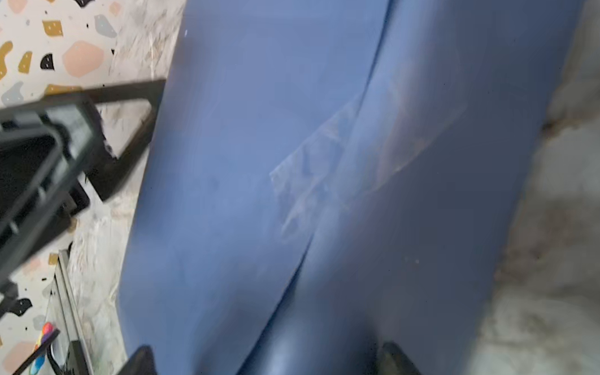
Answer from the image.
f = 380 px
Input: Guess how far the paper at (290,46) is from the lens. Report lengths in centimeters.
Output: 9.8
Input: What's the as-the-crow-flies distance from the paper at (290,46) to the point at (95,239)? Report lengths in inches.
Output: 19.3
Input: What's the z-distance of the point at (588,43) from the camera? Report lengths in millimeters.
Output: 121
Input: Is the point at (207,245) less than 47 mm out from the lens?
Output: No.
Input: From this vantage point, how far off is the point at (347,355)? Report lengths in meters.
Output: 0.090
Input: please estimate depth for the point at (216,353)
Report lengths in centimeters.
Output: 10.1
